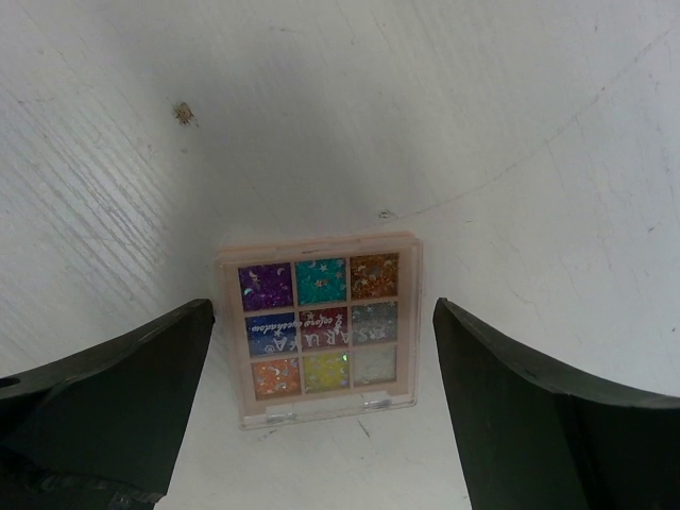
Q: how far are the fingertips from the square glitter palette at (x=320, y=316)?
5 mm.
